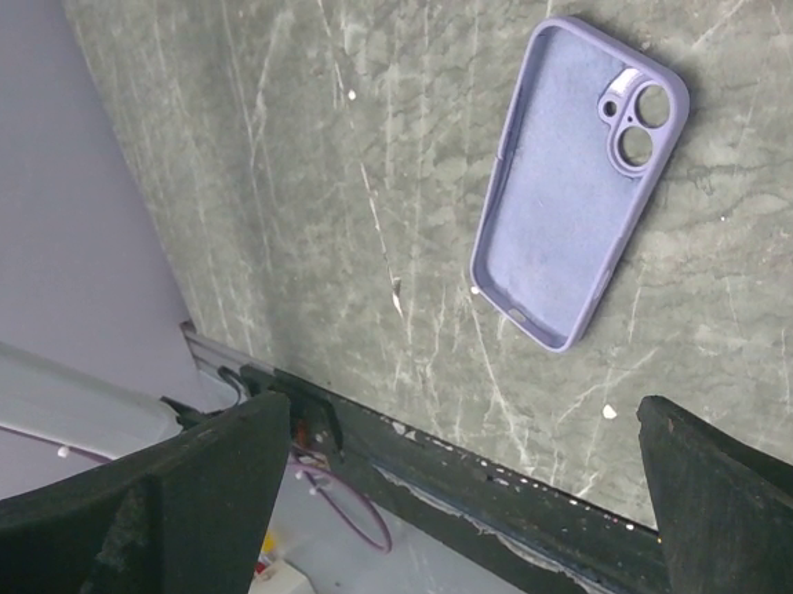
**Question:** i need the depth for the purple phone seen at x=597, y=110
Measure in m. Round it. Number only.
**Answer:** 0.25

**Question:** How far left or right of the fingertips is the purple phone in m? Round it.
**Answer:** 0.05 to the right

